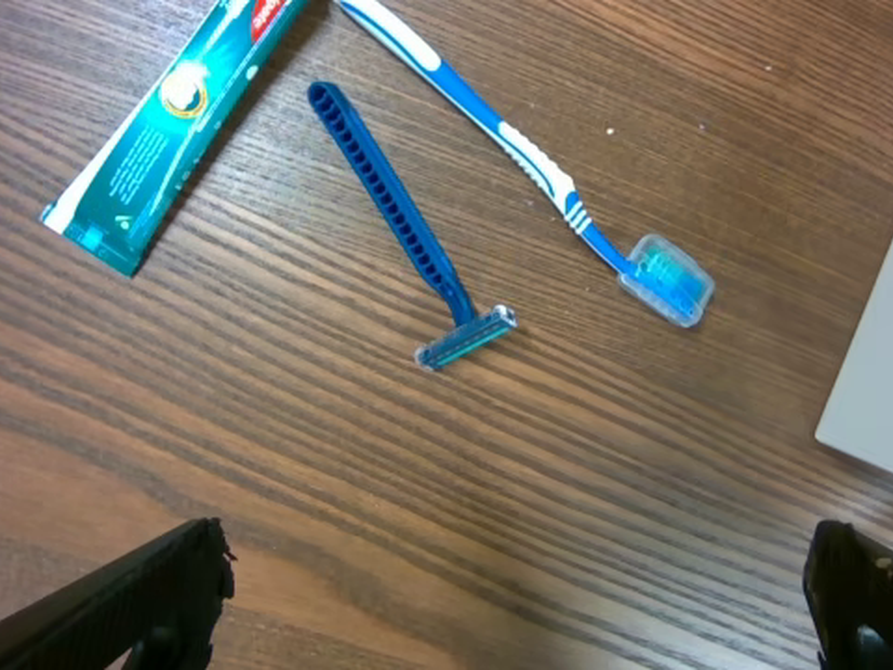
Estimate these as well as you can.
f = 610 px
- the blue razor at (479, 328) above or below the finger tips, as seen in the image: above
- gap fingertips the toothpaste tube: 0.205 m
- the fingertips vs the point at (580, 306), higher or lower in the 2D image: lower
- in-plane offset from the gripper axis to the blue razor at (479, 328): 0.015 m left and 0.025 m down
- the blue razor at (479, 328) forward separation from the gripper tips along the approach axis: 0.135 m
